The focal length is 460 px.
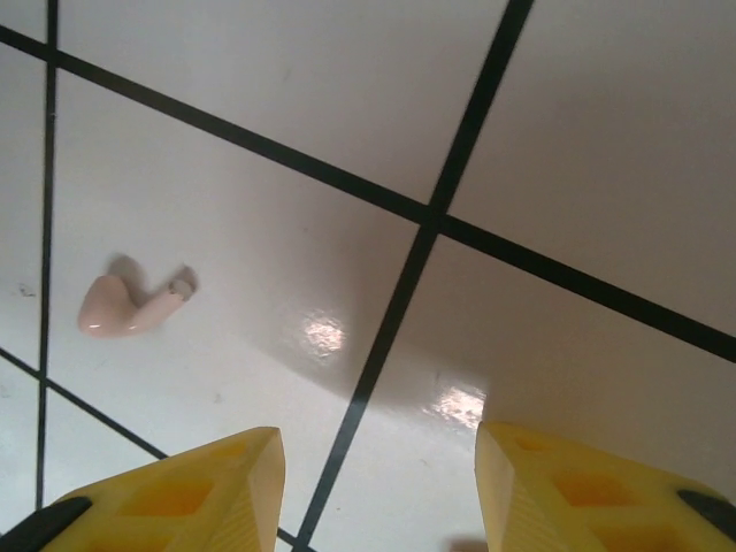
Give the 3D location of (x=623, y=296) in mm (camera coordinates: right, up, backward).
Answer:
(44, -3, -78)

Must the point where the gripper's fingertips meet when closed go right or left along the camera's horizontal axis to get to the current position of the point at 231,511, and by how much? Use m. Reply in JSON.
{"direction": "left", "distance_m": 0.021}

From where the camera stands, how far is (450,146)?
81 millimetres

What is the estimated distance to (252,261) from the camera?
0.10 metres

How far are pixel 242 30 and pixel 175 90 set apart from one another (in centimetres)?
2.1

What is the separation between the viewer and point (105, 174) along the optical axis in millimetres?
112

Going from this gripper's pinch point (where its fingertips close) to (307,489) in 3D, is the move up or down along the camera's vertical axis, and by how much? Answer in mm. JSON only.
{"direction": "down", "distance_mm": 20}

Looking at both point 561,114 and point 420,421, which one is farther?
point 420,421

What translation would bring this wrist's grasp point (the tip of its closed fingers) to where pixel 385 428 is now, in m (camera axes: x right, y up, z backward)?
(0.002, 0.001, -0.011)

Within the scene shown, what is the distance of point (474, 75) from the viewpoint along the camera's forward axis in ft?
0.25

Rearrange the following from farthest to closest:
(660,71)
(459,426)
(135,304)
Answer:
(135,304), (459,426), (660,71)

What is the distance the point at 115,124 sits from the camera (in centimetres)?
10.6

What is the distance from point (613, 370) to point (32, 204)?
0.489ft

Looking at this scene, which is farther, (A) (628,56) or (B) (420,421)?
(B) (420,421)

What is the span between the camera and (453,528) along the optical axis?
0.346ft

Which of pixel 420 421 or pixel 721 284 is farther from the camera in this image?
pixel 420 421

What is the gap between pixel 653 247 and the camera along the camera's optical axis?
74 millimetres

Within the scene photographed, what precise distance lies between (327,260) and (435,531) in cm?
7.0

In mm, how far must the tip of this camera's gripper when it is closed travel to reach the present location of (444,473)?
20

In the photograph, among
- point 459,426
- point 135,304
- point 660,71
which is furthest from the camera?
point 135,304

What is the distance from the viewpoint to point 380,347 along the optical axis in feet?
0.32

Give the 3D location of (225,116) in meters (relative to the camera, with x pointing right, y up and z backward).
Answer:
(-0.030, 0.035, -0.095)

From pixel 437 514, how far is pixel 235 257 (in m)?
0.08

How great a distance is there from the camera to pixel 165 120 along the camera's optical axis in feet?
0.33

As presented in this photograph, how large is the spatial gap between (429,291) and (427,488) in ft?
0.16

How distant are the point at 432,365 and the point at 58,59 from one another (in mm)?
113

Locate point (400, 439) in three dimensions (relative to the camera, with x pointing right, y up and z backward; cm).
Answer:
(0.8, -3.6, -10.4)
